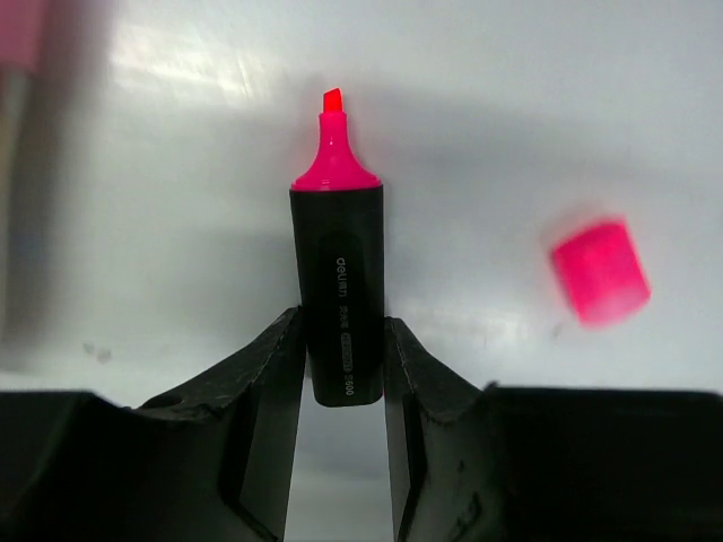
Input: Of the uncapped pink highlighter seen at 339,270 and pixel 656,223, which lies nearer to the camera?
Output: The uncapped pink highlighter seen at 339,270
Input: Tell me the distance from the viewpoint to pixel 720,383. I need it in centimeters.
Output: 19.3 centimetres
Input: Compute the norm of the vector from pixel 506,221 to the uncapped pink highlighter seen at 339,270. I need it in centimeters.
Output: 6.2 centimetres
Input: What's the depth to pixel 251,496, in centimeters?
Output: 6.5 centimetres
Input: What is the distance between pixel 516,94 and pixel 673,166, measured point to point, in centimeters?
Output: 6.7 centimetres
Input: Relative to the camera, is pixel 673,166 farther off than pixel 307,151?
Output: Yep
Input: Distance of pixel 516,94 from the lens, in centimeters?
Output: 13.9 centimetres
Input: please estimate depth for pixel 506,221
I need it in centimeters.
Output: 15.3 centimetres
